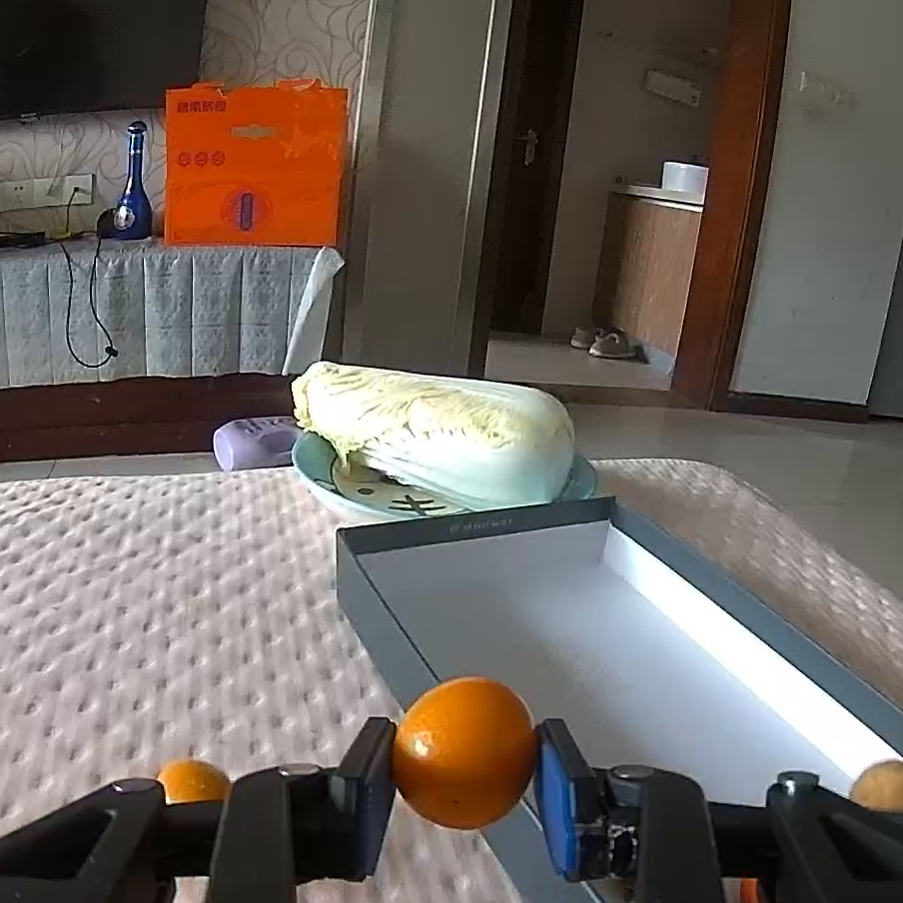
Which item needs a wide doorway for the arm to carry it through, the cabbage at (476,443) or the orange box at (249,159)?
the orange box
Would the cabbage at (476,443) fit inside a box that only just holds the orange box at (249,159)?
yes
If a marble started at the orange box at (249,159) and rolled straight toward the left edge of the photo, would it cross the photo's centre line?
no
